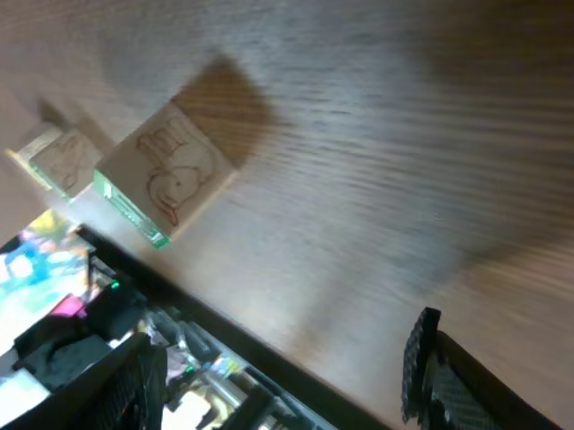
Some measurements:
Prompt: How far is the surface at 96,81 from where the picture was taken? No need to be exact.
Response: 14 centimetres.

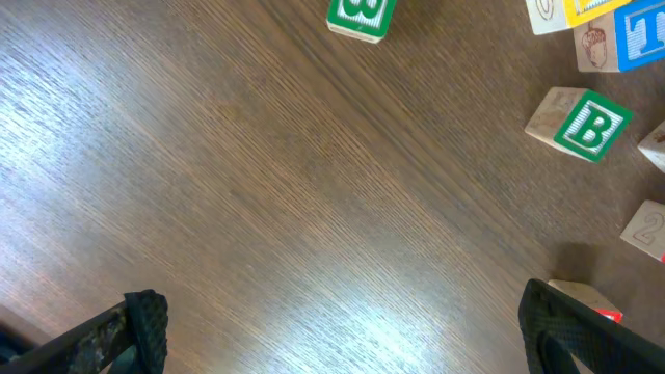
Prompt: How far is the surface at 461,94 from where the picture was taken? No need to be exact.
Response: 20 centimetres.

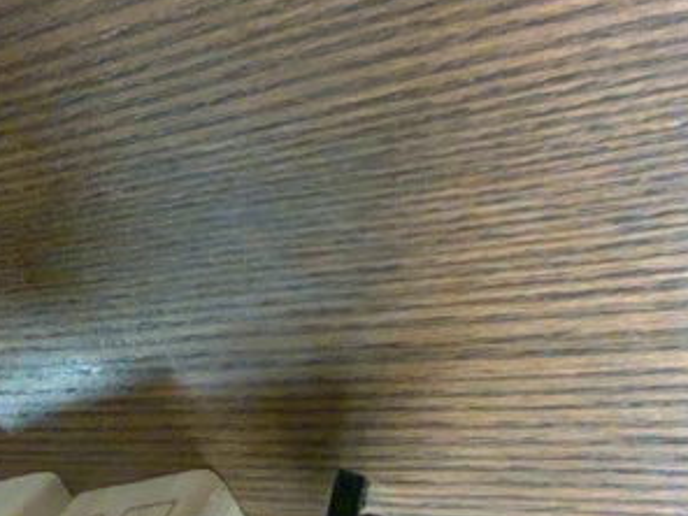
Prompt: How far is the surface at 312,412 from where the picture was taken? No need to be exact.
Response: 10 centimetres.

